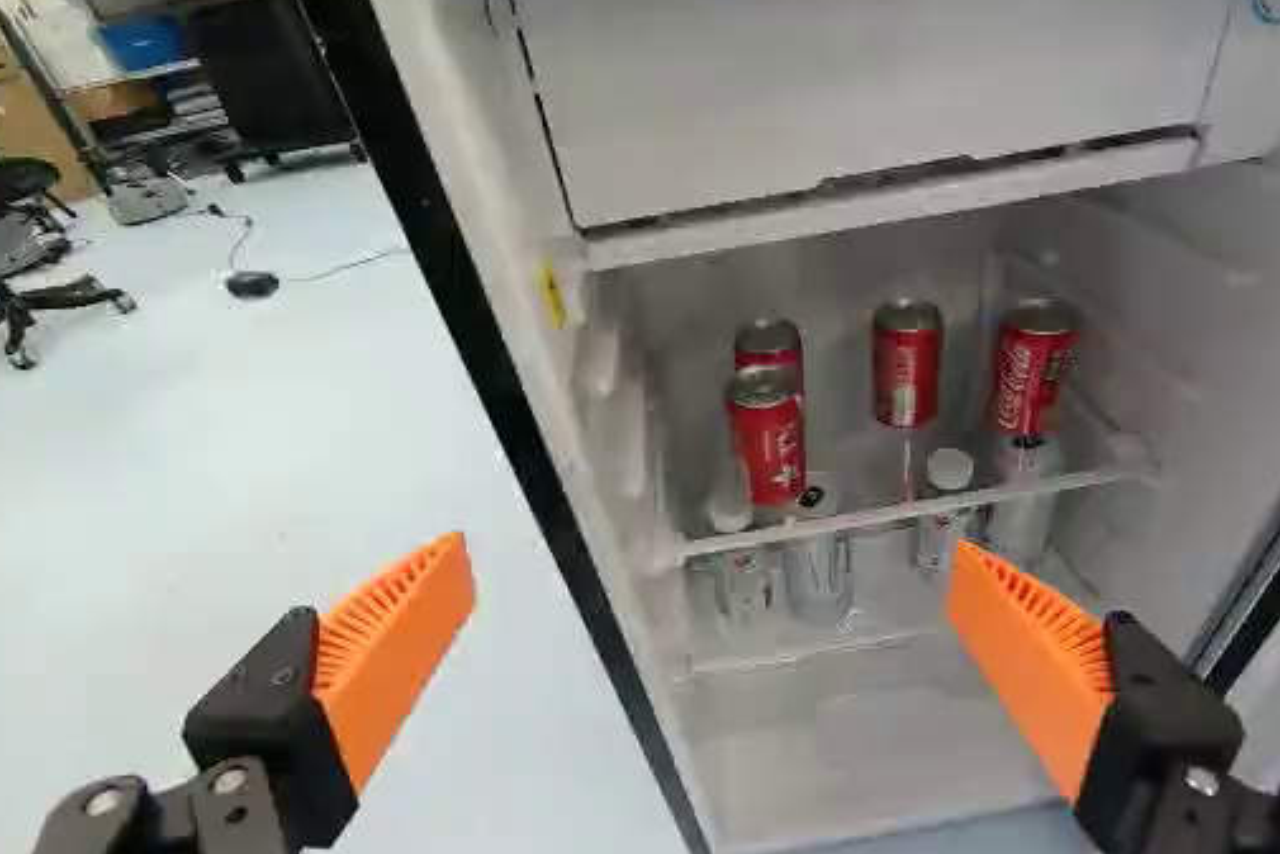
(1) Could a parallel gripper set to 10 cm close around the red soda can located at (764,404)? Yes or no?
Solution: yes
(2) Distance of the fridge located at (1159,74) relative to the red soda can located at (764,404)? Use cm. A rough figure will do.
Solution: 28
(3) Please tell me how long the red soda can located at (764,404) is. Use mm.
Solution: 107
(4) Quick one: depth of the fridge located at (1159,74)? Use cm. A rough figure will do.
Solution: 29
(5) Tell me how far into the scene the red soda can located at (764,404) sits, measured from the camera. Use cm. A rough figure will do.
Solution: 44
